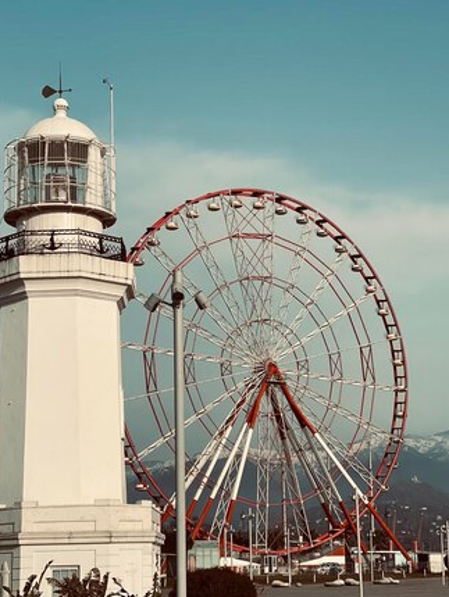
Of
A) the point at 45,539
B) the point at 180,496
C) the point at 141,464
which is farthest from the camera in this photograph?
the point at 141,464

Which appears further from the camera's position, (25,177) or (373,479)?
(373,479)

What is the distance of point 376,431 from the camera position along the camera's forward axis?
2397 inches

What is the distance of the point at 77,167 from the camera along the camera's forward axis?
3308cm

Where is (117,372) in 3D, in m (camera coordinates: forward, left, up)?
(32.11, 2.96, -2.06)

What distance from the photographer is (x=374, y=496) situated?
66.1 m

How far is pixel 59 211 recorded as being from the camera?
3264 cm

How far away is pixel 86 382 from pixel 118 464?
239cm

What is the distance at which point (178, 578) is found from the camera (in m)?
18.3

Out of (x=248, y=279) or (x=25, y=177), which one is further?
(x=248, y=279)

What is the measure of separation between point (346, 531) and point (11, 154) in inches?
1657

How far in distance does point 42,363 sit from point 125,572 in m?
6.04

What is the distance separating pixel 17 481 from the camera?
30.7m

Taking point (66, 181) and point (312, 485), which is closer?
point (66, 181)

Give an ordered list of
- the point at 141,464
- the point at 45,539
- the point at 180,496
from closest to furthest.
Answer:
the point at 180,496 → the point at 45,539 → the point at 141,464

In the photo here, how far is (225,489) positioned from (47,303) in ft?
99.7

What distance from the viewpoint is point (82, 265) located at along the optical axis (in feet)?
104

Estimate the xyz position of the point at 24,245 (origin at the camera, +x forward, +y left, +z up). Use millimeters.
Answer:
(32470, 5597, 1496)

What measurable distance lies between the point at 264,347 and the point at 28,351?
2939cm

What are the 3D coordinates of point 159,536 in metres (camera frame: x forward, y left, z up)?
(31.73, 1.79, -6.52)

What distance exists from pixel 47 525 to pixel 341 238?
3688 cm

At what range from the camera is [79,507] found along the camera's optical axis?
29.8m

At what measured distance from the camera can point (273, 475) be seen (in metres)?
61.3
